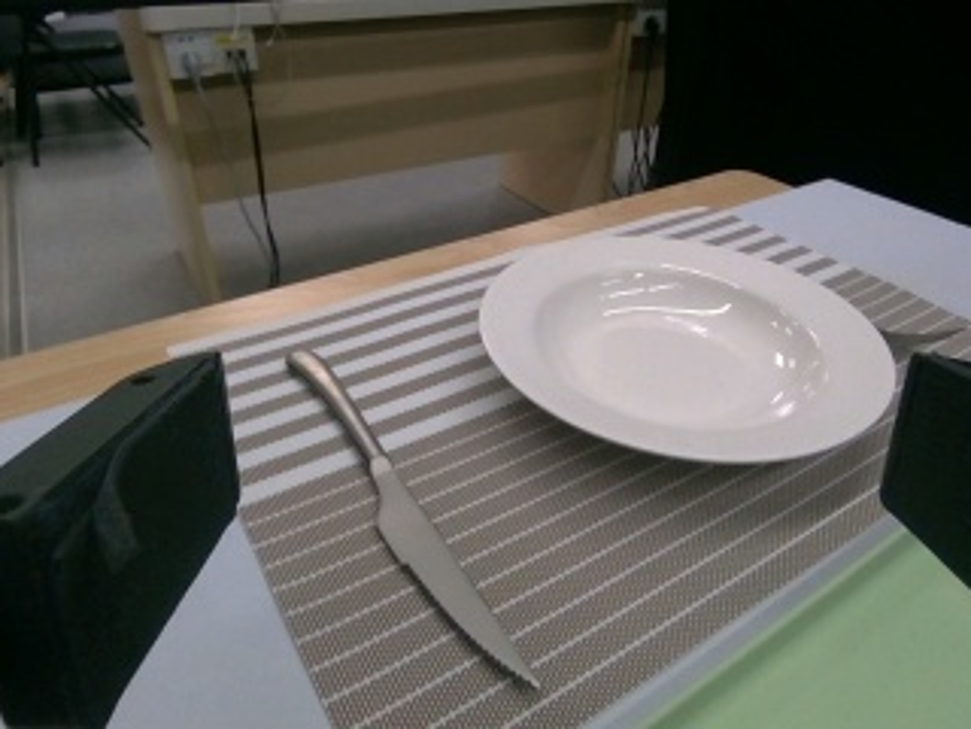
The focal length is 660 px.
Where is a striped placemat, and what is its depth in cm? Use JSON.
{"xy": [620, 545], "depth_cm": 27.7}
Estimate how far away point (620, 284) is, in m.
0.418
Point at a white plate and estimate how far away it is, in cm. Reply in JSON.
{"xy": [678, 344], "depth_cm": 38.9}
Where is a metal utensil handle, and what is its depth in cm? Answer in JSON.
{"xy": [307, 366], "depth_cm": 36.2}
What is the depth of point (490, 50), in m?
1.655
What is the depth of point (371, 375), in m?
0.369
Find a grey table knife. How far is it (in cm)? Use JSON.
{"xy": [405, 527], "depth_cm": 27.7}
